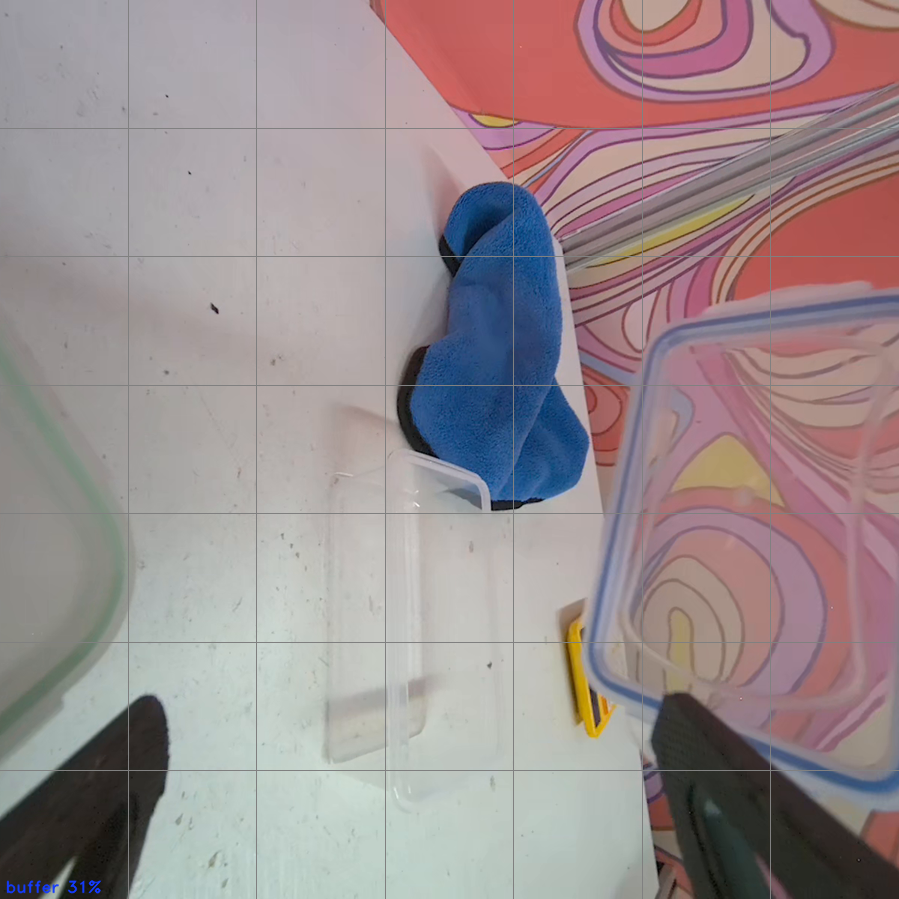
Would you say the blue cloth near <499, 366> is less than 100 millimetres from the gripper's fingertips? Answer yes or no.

No

